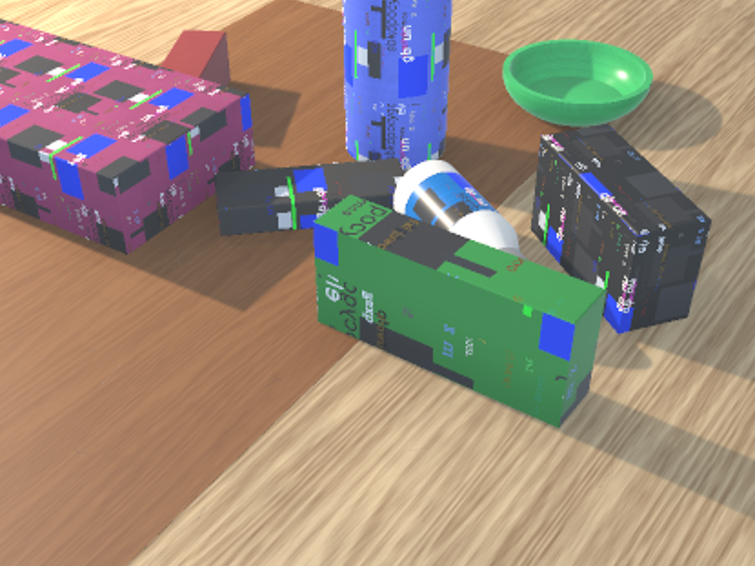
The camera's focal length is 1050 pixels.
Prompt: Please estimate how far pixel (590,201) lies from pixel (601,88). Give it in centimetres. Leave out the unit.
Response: 25

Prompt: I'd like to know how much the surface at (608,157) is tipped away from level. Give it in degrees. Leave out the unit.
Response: 0

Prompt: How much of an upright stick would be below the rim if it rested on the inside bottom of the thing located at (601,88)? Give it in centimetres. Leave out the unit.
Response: 2

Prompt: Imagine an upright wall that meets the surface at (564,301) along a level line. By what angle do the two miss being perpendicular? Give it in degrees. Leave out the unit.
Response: 0

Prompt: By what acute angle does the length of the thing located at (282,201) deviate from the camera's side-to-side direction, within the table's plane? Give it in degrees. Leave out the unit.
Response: 9

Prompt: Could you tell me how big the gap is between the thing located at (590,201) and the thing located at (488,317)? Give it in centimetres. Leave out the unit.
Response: 5

